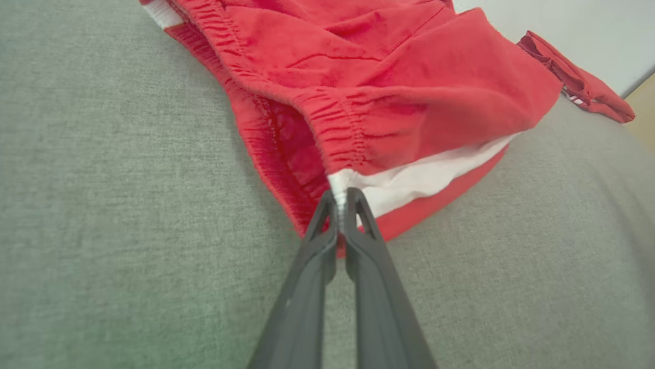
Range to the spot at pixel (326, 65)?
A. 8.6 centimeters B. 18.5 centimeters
B
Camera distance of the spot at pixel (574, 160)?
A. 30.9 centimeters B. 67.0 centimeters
A
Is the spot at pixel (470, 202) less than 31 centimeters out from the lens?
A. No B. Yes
B
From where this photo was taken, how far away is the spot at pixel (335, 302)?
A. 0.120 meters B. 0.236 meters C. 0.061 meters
A
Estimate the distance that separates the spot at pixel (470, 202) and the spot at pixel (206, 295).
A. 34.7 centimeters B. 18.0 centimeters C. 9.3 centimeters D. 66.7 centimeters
B
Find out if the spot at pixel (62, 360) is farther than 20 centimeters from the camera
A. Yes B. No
B
